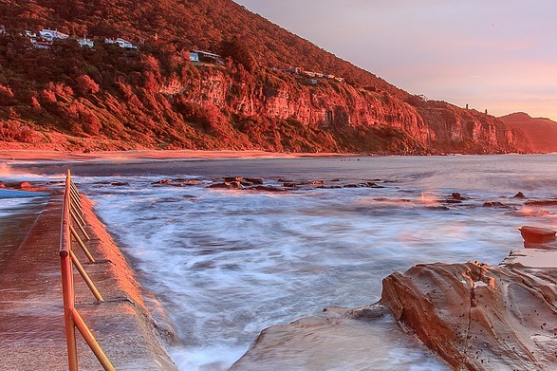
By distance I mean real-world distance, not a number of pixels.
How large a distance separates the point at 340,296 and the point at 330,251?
157 inches

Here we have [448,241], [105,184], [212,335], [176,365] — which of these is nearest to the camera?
[176,365]

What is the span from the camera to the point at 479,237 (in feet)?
41.6

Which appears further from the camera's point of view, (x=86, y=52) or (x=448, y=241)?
(x=86, y=52)

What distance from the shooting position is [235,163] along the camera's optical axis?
226 feet

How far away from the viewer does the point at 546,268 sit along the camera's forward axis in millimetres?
7215

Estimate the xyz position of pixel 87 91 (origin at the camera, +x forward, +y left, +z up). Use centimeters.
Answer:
(7947, 2511, 1233)

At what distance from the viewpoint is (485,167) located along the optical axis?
6802 cm

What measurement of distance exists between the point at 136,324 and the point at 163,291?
3232 millimetres

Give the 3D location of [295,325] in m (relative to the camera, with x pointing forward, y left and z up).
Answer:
(5.63, -0.22, -1.59)

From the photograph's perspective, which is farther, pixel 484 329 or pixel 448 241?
pixel 448 241

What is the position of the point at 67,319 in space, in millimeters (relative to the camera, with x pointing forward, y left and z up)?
(3561, 1317, -893)

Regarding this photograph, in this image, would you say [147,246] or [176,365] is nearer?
[176,365]

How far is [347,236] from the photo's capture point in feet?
45.7

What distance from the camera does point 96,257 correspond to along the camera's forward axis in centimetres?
858

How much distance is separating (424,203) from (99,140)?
5709 cm

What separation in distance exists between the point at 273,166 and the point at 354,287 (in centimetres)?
5692

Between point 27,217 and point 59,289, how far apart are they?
9742 mm

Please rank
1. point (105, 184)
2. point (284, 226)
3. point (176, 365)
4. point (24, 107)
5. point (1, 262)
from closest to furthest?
point (176, 365), point (1, 262), point (284, 226), point (105, 184), point (24, 107)

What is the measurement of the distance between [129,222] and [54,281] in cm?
1047

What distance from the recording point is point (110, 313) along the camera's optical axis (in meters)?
5.58

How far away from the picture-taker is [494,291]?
502 centimetres

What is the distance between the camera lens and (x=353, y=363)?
4491 millimetres
